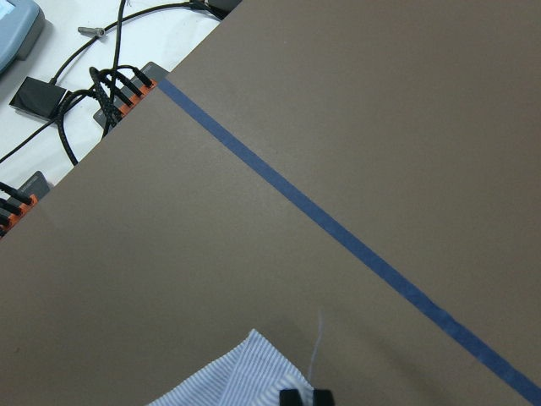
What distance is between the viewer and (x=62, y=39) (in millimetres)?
513

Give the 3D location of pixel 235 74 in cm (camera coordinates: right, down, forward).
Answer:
(-3.0, -10.4, 32.1)

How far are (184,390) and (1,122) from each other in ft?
1.484

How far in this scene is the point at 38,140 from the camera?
462 mm

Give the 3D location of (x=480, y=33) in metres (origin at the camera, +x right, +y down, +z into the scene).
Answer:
(0.159, -0.128, 0.296)

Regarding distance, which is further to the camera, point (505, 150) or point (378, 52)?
point (378, 52)

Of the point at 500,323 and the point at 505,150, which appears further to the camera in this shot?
the point at 505,150

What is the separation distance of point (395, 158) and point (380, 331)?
11.8cm

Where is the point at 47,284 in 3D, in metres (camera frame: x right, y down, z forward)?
(-0.166, 0.062, 0.290)

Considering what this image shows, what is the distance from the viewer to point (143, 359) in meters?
0.261

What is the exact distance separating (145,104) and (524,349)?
1.046 ft

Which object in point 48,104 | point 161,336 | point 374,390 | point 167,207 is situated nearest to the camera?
point 374,390

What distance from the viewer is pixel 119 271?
28.3 centimetres

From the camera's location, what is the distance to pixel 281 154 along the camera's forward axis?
0.292 metres

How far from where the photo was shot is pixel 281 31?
327mm

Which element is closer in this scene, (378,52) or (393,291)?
(393,291)

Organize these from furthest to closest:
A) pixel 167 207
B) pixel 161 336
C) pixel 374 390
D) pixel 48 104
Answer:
1. pixel 48 104
2. pixel 167 207
3. pixel 161 336
4. pixel 374 390

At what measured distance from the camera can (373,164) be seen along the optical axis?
27.7 centimetres

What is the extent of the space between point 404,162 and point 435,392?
0.478 feet

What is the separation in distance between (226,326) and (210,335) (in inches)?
0.48

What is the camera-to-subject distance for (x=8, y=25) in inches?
19.36

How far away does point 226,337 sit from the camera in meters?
0.255
